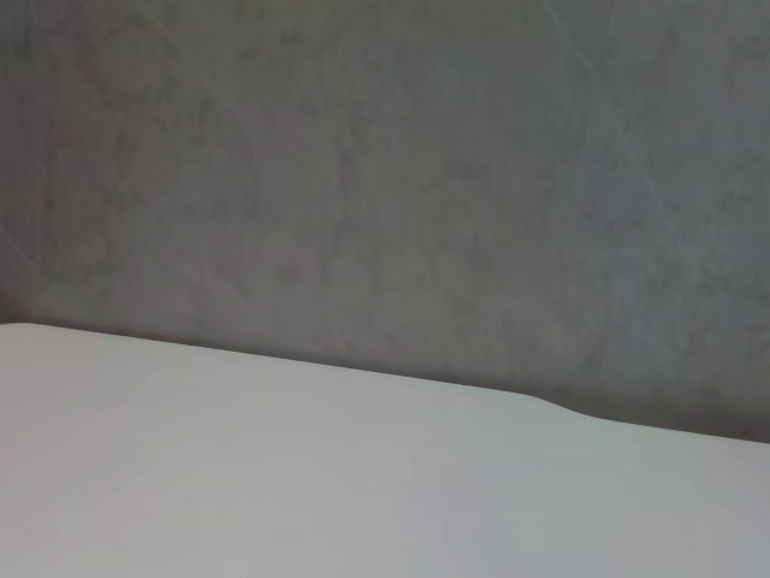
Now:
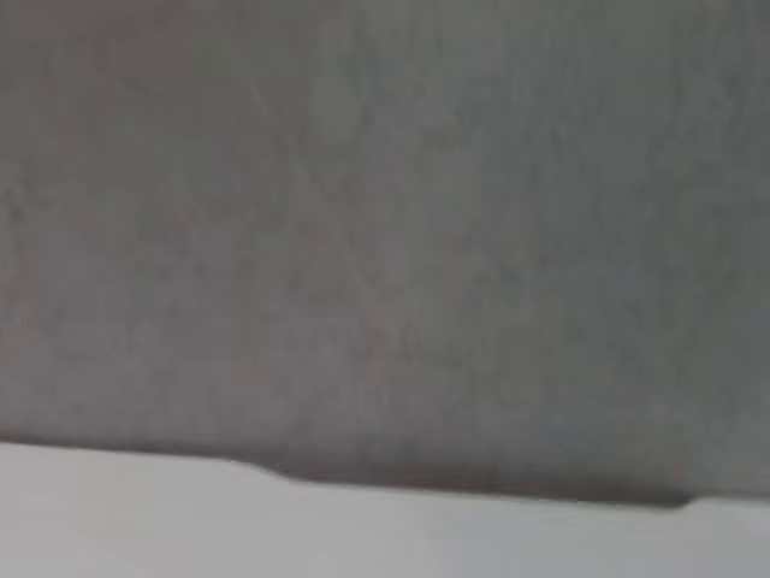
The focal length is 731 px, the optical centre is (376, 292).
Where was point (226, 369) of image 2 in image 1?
[521, 302]
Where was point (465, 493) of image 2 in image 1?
[768, 442]
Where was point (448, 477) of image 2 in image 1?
[749, 424]
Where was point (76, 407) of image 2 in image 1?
[388, 336]
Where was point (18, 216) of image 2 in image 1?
[347, 159]
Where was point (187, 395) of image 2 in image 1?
[483, 327]
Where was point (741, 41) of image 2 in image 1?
out of view
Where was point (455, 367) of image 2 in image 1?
[761, 303]
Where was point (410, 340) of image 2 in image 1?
[712, 272]
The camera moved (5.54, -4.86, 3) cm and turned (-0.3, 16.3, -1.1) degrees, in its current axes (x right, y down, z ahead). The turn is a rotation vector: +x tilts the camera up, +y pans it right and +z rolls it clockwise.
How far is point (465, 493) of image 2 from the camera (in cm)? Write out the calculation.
Same point in image 1: (768, 442)
Lens distortion: small
Without the rotation = (768, 442) rotated by (0.3, -16.3, 1.1) degrees = (527, 428)
Disparity in y = 428 - 493 = -65 px
Pixels from centre = 428 - 292 = 136 px
Depth = (focal length × move down - pixels from centre × move ahead) / disparity = (731 × (-4.86) - 136 × 3) / (-65) = (-3552.66 - 408) / (-65) = -3960.66 / (-65) = 60.9 cm
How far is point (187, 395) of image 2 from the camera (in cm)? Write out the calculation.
Same point in image 1: (483, 327)
Lens distortion: small
Without the rotation = (483, 327) rotated by (0.3, -16.3, 1.1) degrees = (273, 323)
Disparity in x = 273 - 187 = 86 px
Pixels from centre = 273 - 376 = -103 px
Depth = (focal length × move right - pixels from centre × move ahead) / disparity = (731 × 5.54 - (-103) × 3) / 86 = (4049.74 - (-309)) / 86 = 4358.74 / 86 = 50.7 cm
